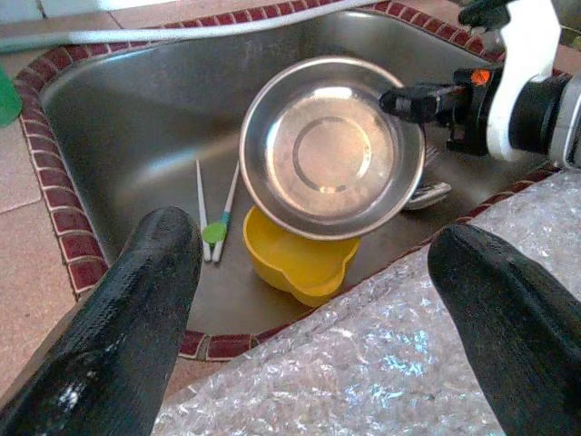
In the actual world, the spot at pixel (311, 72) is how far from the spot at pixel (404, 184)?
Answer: 13.5 centimetres.
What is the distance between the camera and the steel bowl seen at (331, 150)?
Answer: 34.7 centimetres.
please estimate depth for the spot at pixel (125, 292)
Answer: 6.6 centimetres.
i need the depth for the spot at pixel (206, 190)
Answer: 42.9 centimetres.
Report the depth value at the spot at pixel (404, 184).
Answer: 31.6 centimetres.
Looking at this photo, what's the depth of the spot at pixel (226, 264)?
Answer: 36.6 centimetres.
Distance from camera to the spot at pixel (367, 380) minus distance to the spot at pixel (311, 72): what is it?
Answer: -21.2 centimetres.
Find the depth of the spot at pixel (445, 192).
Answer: 42.8 centimetres.
